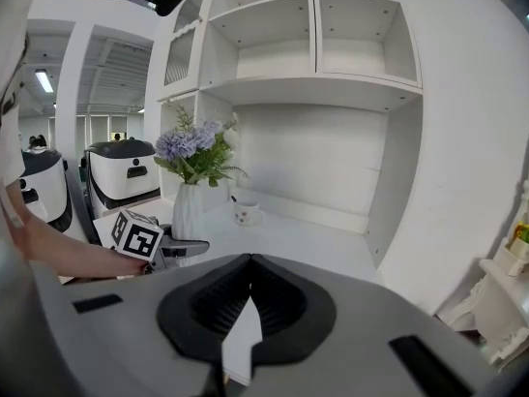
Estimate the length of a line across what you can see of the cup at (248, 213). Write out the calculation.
Actual size ≈ 11.4 cm
Edges: (234, 213), (264, 213)
Size in pixels = 264 − 234 = 30 px
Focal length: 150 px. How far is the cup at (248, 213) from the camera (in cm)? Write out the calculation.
Distance = focal length × actual size ÷ size in pixels = 150 × 11.4 ÷ 30 = 57.0 cm
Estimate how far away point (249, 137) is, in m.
0.710
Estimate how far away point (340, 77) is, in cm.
28.0
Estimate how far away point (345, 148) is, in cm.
52.4
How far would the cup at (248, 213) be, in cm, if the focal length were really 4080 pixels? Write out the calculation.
Distance = focal length × actual size ÷ size in pixels = 4080 × 11.4 ÷ 30 = 1550.4 cm
